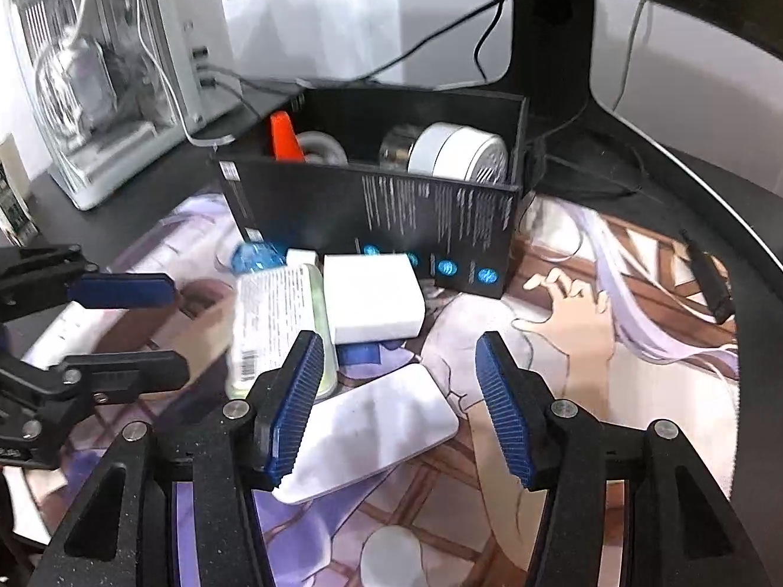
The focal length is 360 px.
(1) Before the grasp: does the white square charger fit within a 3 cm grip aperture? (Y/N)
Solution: N
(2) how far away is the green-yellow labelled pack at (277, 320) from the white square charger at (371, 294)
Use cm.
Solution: Somewhere around 5.0 cm.
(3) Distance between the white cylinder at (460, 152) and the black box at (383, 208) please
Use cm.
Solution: Looks like 6.1 cm.
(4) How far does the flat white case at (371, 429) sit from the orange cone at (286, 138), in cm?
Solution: That's roughly 15.5 cm.
